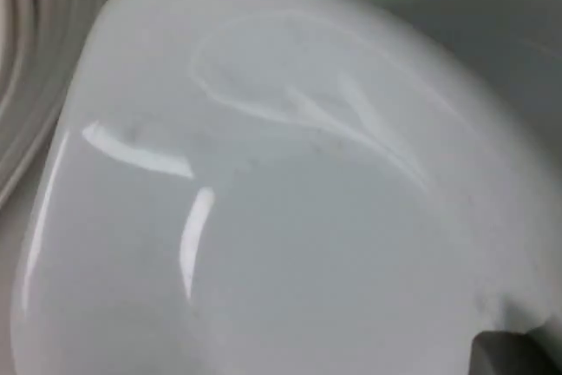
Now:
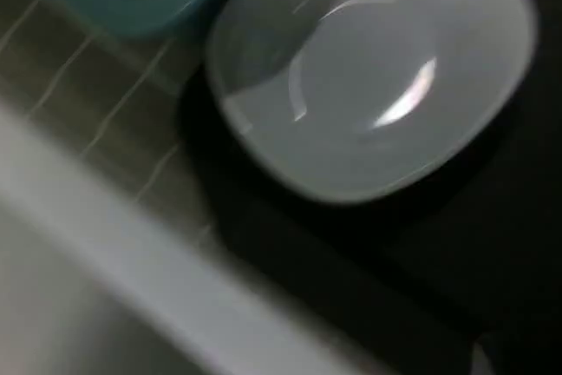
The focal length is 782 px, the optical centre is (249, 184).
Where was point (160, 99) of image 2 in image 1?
out of view
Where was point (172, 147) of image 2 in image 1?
out of view
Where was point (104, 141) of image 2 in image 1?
out of view
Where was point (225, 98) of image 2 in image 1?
out of view
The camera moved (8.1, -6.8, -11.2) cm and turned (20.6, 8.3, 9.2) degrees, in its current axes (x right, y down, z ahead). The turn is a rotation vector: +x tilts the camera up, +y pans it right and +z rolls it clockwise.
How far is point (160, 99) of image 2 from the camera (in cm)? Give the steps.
Same point in image 1: out of view, so can't triangulate
Depth by eye ≈ 37.6 cm
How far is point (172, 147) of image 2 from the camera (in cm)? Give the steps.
Same point in image 1: out of view, so can't triangulate
Depth by eye ≈ 36.9 cm
